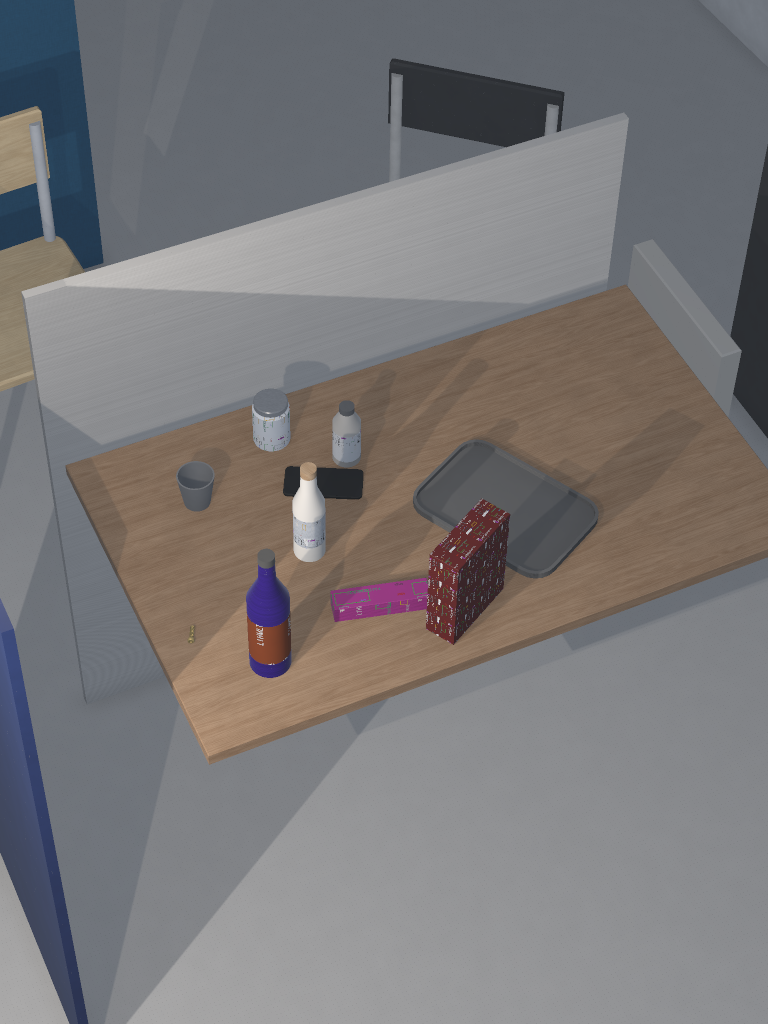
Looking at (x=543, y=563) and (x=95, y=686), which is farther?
(x=95, y=686)

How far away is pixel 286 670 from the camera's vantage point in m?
3.885

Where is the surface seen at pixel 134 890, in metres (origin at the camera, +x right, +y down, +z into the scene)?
(-0.533, 0.809, 4.628)

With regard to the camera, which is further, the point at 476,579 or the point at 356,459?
the point at 356,459

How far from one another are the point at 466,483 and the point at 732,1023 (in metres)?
1.267

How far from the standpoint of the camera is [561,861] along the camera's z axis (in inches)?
184.67

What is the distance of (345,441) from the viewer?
13.614 feet

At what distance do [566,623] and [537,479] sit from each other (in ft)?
1.143

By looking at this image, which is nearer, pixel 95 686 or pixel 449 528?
pixel 449 528

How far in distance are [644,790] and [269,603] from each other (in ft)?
4.631

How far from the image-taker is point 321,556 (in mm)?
4056

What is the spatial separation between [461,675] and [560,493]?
950 millimetres

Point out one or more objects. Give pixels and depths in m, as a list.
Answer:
- bottle [346,435]: 4.137 m
- cup [196,484]: 4.145 m

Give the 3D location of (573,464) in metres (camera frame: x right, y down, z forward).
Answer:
(0.369, -0.093, 4.221)

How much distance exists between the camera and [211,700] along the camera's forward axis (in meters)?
3.845

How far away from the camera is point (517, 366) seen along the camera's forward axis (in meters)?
4.391

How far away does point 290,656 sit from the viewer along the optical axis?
3878 mm

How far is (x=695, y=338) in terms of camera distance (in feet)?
15.995
